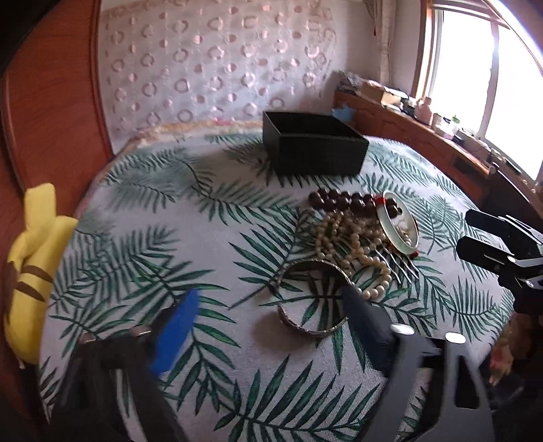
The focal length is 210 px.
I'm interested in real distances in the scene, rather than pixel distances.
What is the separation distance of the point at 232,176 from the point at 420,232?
0.247 meters

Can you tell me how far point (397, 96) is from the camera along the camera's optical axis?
51.15 inches

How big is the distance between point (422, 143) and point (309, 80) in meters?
1.307

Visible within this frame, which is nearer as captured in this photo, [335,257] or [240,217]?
[335,257]

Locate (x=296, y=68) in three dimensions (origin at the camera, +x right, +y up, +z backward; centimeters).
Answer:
(25.5, 162.1, -159.9)

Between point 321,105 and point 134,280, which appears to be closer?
point 134,280

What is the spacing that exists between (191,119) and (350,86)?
165.9 cm

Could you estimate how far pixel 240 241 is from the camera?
0.183 metres

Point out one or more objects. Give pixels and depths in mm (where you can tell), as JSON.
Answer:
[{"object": "metal hair comb", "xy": [400, 265], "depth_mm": 172}, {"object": "flat silver-toned open cuff bracelet", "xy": [312, 299]}, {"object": "cream pearl necklace", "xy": [353, 245]}]

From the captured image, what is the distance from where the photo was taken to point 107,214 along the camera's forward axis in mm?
196

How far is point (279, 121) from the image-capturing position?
0.318m

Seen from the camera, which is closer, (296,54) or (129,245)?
(129,245)

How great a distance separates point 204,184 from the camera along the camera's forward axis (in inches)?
9.52

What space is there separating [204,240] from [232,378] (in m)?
0.118

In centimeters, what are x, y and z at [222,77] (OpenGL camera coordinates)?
(-45.5, 145.0, -153.7)

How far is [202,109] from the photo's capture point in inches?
67.56

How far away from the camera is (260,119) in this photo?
1.953 metres

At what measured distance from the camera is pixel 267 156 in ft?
0.986
